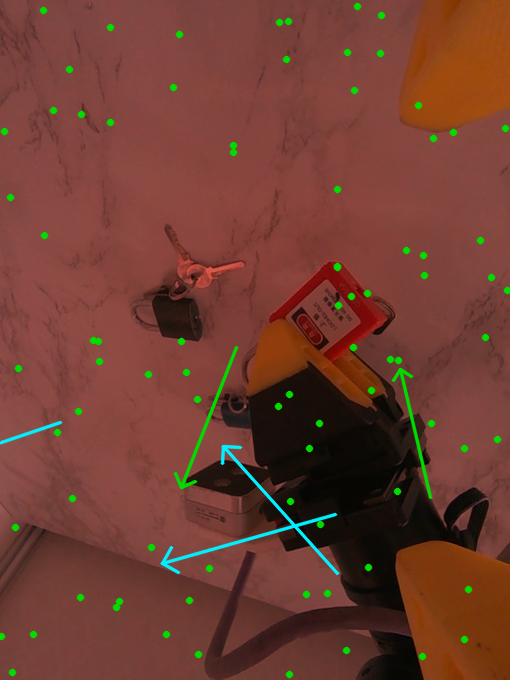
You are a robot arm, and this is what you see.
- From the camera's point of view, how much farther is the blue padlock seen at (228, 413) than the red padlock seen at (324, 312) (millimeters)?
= 129
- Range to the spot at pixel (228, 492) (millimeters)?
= 224
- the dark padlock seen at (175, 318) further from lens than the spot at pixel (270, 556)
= nope
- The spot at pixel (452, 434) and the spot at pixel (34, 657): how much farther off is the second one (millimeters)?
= 375
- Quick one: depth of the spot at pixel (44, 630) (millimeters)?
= 692
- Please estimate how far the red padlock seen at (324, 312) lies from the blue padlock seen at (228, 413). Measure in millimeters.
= 158
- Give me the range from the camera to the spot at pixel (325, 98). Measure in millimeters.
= 181
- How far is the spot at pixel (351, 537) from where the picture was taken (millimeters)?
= 166
